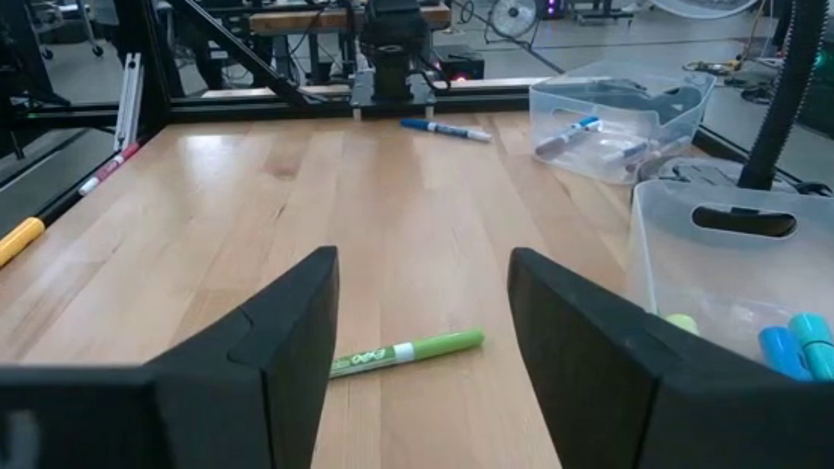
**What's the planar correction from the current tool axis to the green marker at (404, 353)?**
Right 0.3 inches, down 5.5 inches

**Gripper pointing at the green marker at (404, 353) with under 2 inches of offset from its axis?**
Nope

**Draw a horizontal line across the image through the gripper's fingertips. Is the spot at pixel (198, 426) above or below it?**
Below

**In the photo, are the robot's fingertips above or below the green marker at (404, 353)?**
Above

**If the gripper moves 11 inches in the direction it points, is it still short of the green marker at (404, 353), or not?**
Nope

